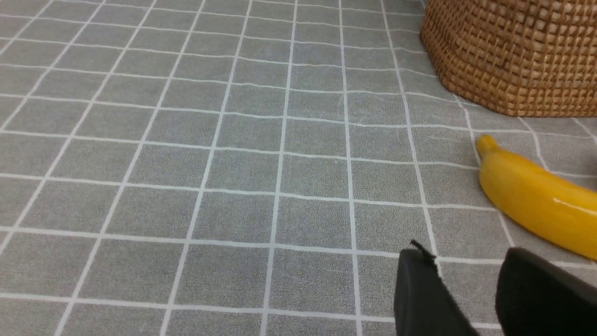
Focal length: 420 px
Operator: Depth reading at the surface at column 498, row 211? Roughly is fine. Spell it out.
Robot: Twenty-seven centimetres
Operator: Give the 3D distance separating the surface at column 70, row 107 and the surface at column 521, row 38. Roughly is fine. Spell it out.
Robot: Thirty-three centimetres
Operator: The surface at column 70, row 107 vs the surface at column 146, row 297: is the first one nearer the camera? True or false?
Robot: False
